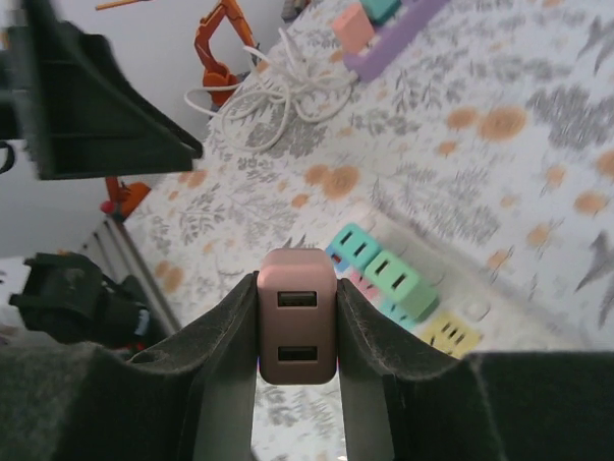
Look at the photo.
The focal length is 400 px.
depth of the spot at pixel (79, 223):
74.0cm
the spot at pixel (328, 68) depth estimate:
59.3cm
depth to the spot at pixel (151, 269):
59.0cm
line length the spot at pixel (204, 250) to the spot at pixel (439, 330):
34.7cm
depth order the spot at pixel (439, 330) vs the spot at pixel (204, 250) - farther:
the spot at pixel (204, 250)
